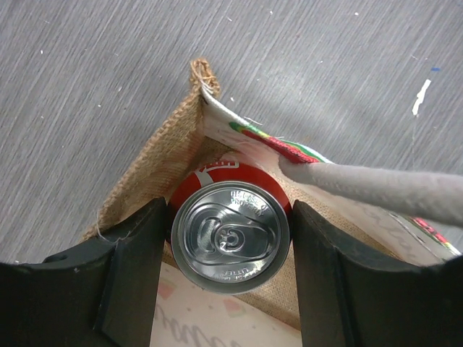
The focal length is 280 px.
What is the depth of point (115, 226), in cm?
10.5
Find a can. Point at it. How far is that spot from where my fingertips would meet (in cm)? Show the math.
Where the fingertips would meet: at (227, 206), depth: about 14.9 cm
Can: at (230, 235), depth: about 12.6 cm
Ahead = object depth - fingertip depth = 12.6 - 14.9 = -2.3 cm
Right of the fingertips: about 0.2 cm
Down from the fingertips: about 1.0 cm
Distance = sqrt(ahead^2 + right^2 + down^2) = sqrt((-2.3)^2 + 0.2^2 + 1.0^2) = 2.5 cm
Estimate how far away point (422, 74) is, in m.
0.24
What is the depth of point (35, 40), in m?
0.21
